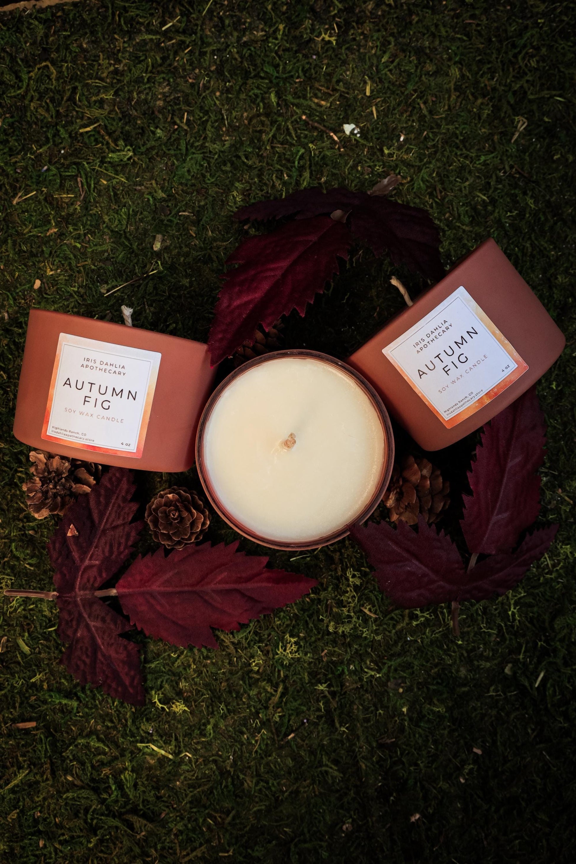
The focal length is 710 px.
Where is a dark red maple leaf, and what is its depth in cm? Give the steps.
Pixel: (86, 575)
Opposite edges: (104, 475), (105, 691)
Span in pixels = sqrt((105 - 104)^2 + (691 - 475)^2) = 216 px
Real span ≈ 9.1 cm
Distance from the camera = focal length * real span / span in pixels = 710 * 9.1 / 216 = 29.9 cm
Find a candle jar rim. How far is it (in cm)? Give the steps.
Pixel: (386, 460)
Opposite edges: (246, 536), (346, 364)
Span in pixels = sqrt((346 - 246)^2 + (536 - 364)^2) = 199 px
Real span ≈ 7.6 cm
Distance from the camera = focal length * real span / span in pixels = 710 * 7.6 / 199 = 27.1 cm
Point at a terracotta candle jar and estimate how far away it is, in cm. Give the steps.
Pixel: (462, 350)
Opposite edges: (391, 412), (529, 289)
Span in pixels = sqrt((529 - 391)^2 + (412 - 289)^2) = 185 px
Real span ≈ 6.8 cm
Distance from the camera = focal length * real span / span in pixels = 710 * 6.8 / 185 = 26.1 cm
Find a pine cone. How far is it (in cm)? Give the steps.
Pixel: (57, 482)
Opposite edges: (26, 498), (97, 463)
Span in pixels = sqrt((97 - 26)^2 + (498 - 463)^2) = 79 px
Real span ≈ 3.3 cm
Distance from the camera = focal length * real span / span in pixels = 710 * 3.3 / 79 = 29.7 cm
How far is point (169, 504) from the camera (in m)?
0.298
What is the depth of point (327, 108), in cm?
31.5
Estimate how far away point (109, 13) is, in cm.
31.3
